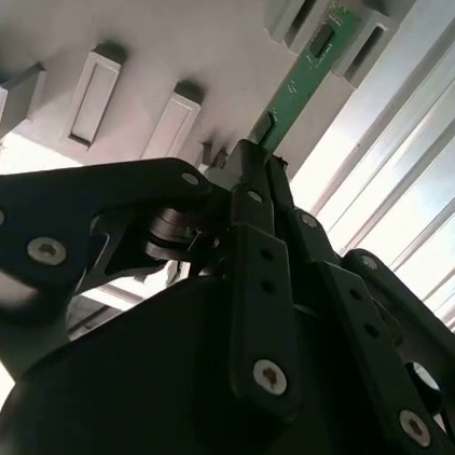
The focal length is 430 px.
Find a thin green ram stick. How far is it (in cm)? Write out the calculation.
Pixel: (340, 24)
Endpoints: (261, 145), (348, 11)
Apparent span = sqrt((348 - 261)^2 + (145 - 11)^2) = 160 px
True span: about 5.7 cm
Distance from the camera = focal length * true span / apparent span = 430 * 5.7 / 160 = 15.3 cm
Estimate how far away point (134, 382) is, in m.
0.063
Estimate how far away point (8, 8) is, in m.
0.225
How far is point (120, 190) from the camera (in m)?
0.099
